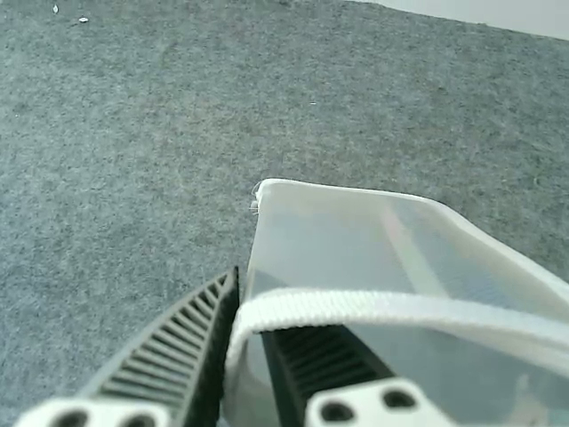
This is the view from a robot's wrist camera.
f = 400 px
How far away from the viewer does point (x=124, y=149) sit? 33.0 cm or so.
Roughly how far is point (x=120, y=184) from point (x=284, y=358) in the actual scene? I get 25.9 cm.
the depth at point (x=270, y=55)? That's 38.3 cm.
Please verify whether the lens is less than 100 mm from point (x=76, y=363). No.
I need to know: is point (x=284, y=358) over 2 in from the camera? Yes.
